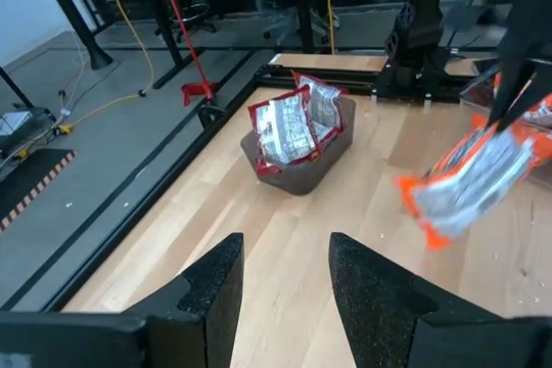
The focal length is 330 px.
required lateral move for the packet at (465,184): Right
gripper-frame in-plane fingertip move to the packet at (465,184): Right 0.20 meters, down 0.05 meters
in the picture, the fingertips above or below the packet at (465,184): Below
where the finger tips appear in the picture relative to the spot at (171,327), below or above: Above
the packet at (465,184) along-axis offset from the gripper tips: 0.21 meters
